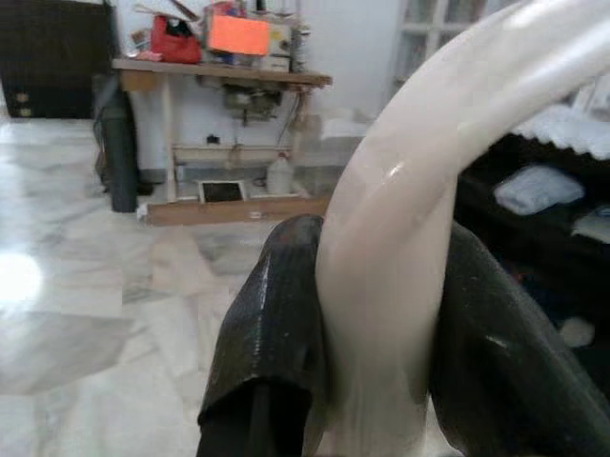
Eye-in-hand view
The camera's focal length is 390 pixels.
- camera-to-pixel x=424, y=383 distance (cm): 6.9
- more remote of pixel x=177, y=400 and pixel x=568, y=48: pixel x=177, y=400
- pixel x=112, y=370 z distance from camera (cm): 106.3
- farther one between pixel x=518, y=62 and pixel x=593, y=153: pixel x=593, y=153
